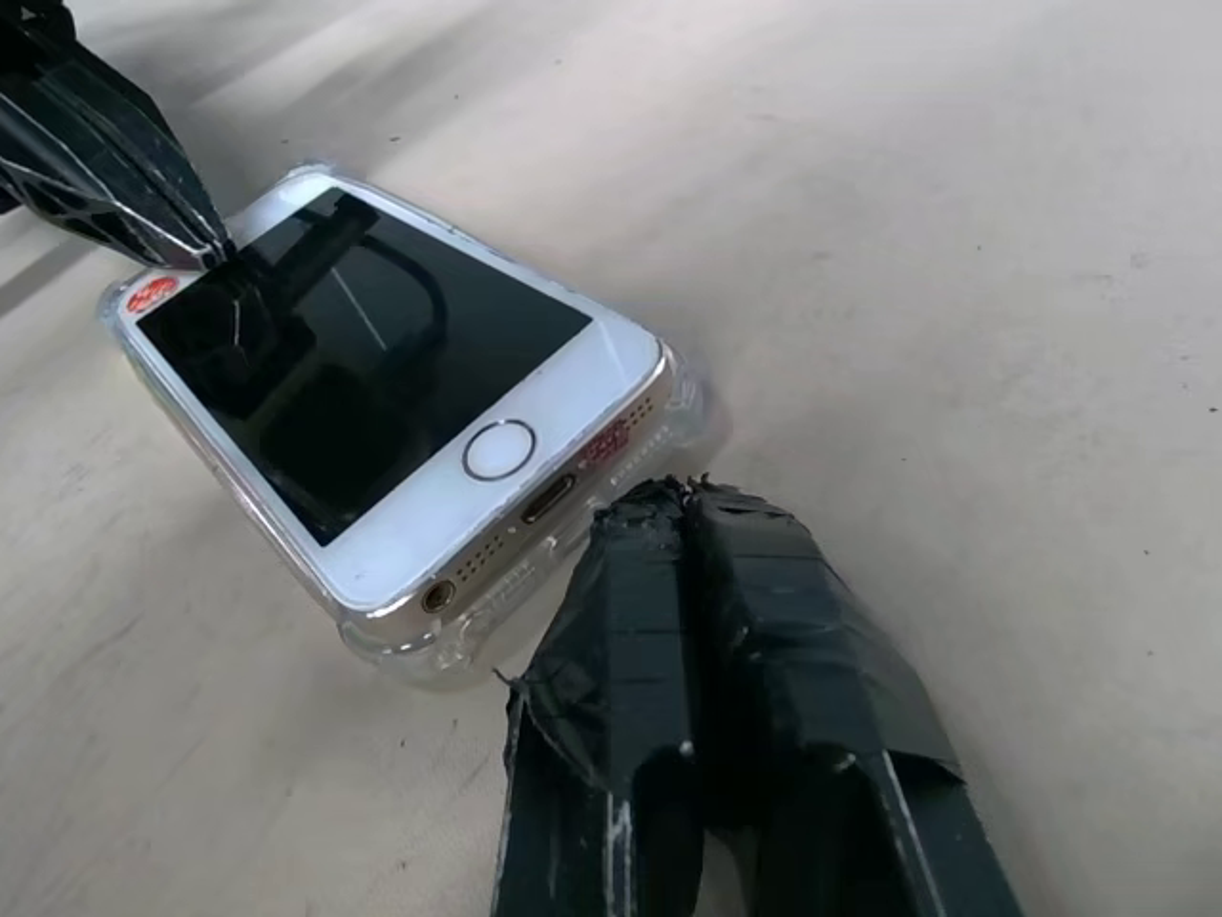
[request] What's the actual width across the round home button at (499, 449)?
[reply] 0.011 m
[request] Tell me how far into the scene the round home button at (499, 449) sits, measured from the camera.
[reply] 0.106 m
